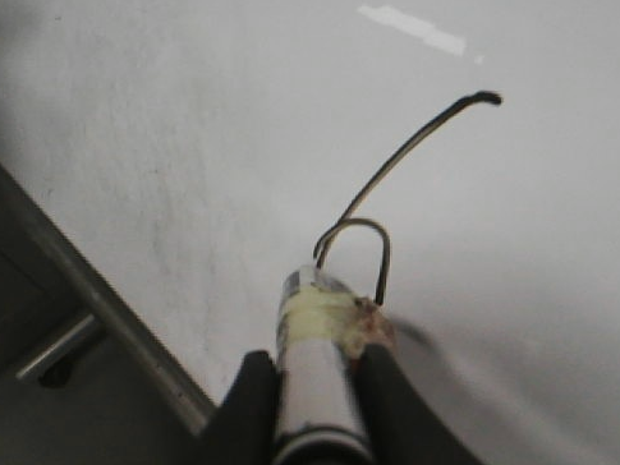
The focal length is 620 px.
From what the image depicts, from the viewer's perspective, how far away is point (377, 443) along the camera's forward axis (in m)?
0.085

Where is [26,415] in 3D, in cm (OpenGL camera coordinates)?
(-58.0, -37.5, -129.9)

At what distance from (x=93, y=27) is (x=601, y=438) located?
0.268m

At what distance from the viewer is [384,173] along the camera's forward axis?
7.46 inches

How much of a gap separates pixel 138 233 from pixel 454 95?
0.576 feet

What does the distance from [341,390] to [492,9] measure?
110 mm

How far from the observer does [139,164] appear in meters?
0.284

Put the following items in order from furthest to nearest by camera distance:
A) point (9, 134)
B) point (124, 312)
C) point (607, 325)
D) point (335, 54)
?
point (9, 134), point (124, 312), point (335, 54), point (607, 325)

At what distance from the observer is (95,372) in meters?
1.318

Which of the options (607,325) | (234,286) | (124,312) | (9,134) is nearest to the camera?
(607,325)

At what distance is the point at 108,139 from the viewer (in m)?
0.302

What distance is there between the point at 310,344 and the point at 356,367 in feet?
0.041

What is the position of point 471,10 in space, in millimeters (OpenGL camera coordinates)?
(42, 58, -163)

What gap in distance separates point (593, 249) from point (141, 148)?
0.200 m

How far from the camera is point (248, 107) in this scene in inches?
8.98

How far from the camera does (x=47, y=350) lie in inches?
51.92

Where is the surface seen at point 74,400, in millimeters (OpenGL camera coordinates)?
(-480, -343, -1295)

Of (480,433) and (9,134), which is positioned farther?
(9,134)

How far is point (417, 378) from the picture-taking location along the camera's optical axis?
191 mm

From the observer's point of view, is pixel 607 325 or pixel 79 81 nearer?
pixel 607 325

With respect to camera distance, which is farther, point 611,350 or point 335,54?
point 335,54

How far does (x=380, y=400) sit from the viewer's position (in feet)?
0.302

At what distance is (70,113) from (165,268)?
10.7 cm
